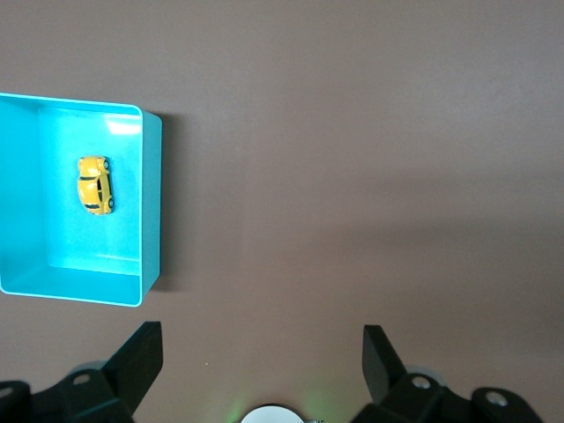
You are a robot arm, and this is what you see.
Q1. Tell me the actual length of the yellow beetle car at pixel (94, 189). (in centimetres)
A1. Around 10.3 centimetres.

